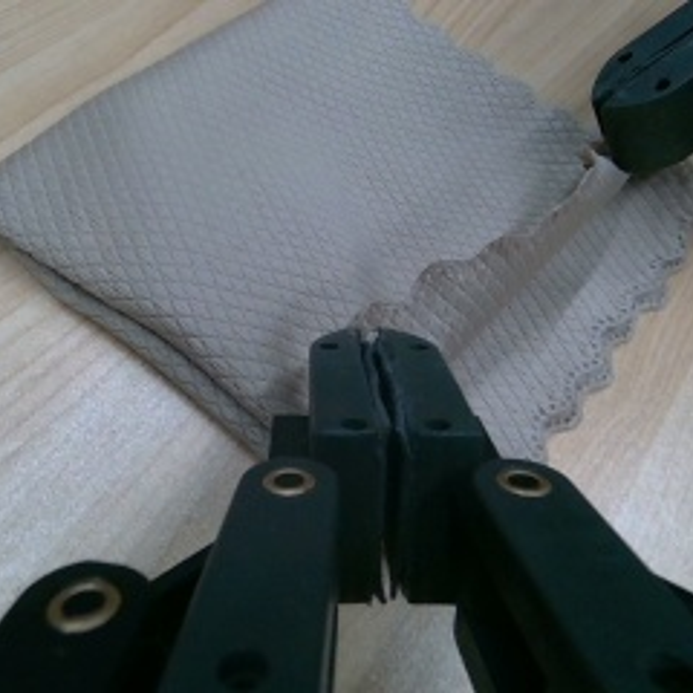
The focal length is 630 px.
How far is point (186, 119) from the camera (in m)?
0.135
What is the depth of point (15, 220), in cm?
11.2
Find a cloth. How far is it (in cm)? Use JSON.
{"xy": [321, 180], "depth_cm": 13.8}
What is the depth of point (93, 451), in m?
0.113
